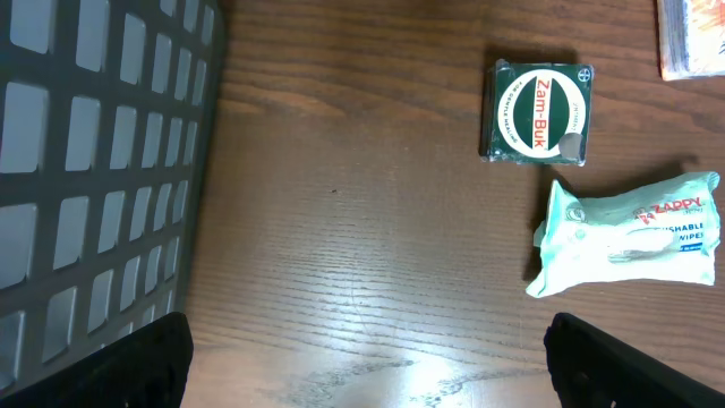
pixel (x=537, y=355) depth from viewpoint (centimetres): 27.5
